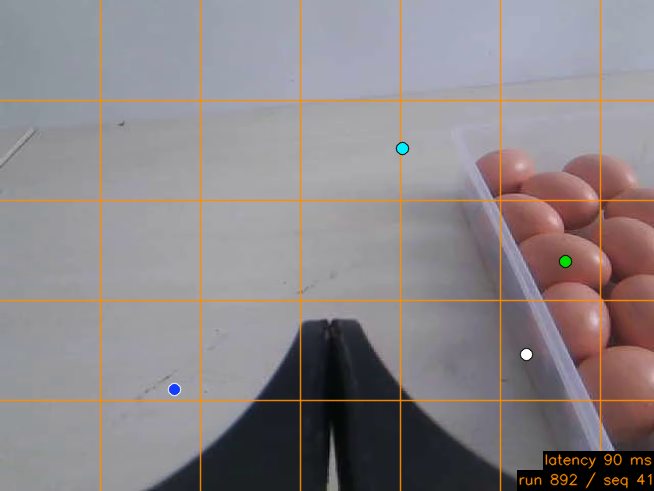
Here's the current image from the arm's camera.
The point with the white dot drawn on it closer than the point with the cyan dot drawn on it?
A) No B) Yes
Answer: B
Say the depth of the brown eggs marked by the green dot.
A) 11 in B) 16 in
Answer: A
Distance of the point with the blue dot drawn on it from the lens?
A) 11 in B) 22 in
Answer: A
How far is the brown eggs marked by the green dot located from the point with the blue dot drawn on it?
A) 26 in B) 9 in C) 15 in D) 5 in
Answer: B
